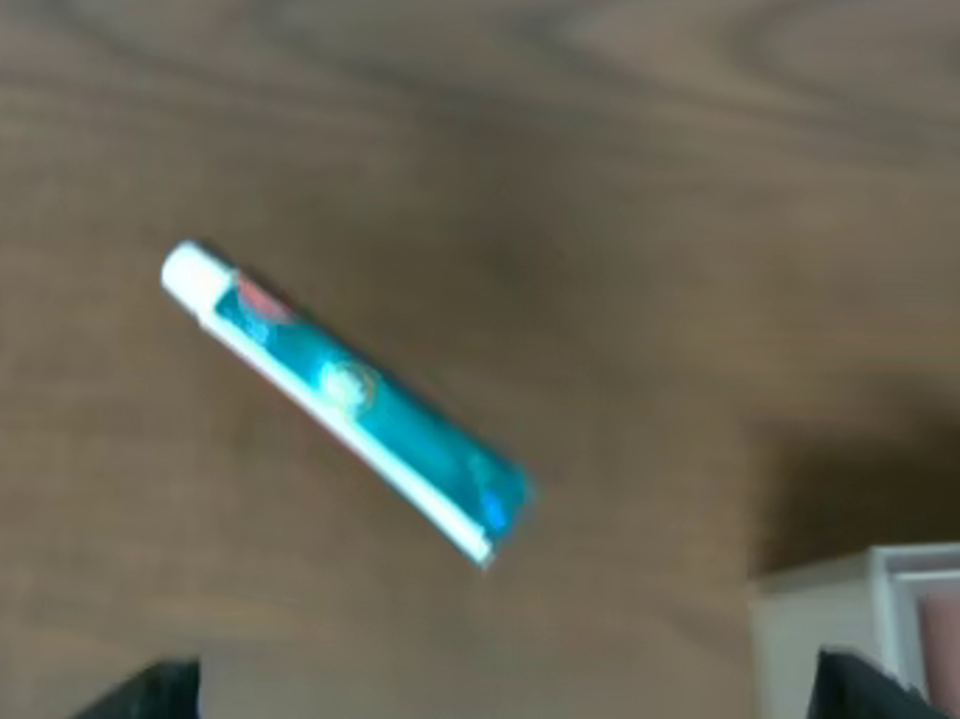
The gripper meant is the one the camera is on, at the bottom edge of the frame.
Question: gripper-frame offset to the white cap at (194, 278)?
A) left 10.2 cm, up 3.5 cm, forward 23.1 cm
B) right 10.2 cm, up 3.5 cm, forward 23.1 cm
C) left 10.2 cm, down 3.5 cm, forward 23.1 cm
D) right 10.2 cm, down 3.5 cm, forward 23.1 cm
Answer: C)

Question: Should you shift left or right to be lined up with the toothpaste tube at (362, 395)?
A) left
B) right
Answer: A)

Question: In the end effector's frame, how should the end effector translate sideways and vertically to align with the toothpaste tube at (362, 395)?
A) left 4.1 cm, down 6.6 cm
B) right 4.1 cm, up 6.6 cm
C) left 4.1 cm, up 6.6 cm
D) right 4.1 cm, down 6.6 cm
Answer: A)

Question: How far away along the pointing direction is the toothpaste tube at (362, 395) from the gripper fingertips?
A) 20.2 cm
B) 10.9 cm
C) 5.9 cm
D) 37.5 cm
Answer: A)

